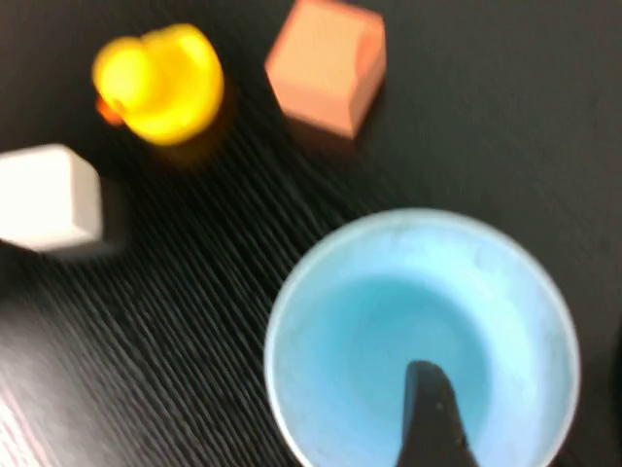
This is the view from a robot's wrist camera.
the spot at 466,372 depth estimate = 24.5 centimeters
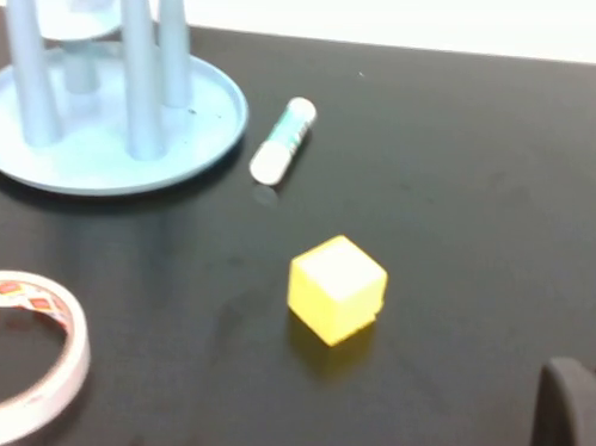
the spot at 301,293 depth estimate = 41.2 centimeters
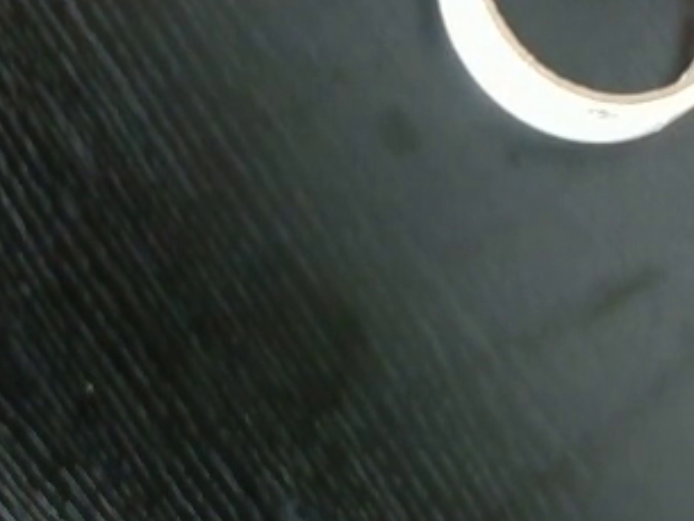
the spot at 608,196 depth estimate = 42.6 centimeters
